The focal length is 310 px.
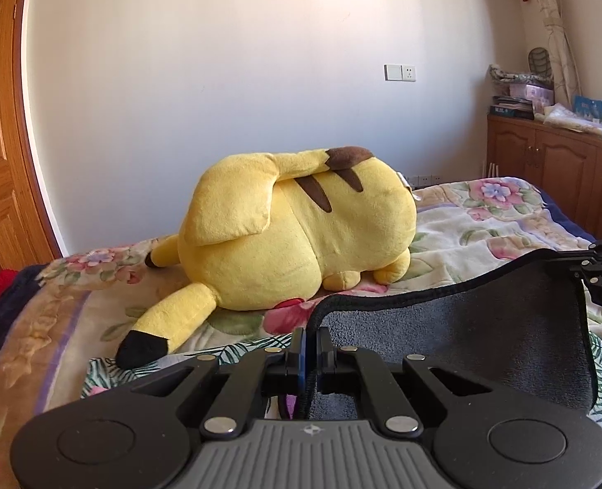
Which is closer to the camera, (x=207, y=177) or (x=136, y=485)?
(x=136, y=485)

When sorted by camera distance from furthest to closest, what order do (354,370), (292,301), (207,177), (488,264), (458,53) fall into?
(458,53)
(488,264)
(292,301)
(207,177)
(354,370)

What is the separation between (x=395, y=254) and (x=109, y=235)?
150.0 cm

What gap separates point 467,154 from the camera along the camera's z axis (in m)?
1.533

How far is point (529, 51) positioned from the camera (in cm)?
126.0

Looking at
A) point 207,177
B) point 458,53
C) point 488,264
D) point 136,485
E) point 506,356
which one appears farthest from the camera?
point 458,53

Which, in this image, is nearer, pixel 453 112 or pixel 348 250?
pixel 348 250

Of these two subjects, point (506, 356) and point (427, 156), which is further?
point (427, 156)

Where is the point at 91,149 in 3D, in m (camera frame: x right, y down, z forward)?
(-1.030, -0.483, 1.208)

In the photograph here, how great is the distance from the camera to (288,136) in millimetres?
1380

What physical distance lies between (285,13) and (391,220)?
4.086ft

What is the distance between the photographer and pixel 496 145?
144.4cm

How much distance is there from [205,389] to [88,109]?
5.284ft

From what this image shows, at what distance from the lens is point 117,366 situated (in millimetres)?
310

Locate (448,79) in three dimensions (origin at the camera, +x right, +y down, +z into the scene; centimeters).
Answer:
(77.5, -90.0, 134.3)

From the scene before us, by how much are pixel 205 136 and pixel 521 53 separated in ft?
6.408

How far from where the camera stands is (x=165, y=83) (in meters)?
1.167

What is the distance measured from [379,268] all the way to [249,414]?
0.456 metres

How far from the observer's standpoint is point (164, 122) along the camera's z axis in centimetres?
124.5

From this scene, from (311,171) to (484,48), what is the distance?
1674 millimetres

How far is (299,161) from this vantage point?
439 mm

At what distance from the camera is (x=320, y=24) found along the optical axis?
116.5 cm

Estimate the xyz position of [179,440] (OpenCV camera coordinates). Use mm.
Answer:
(-26, 40, 50)
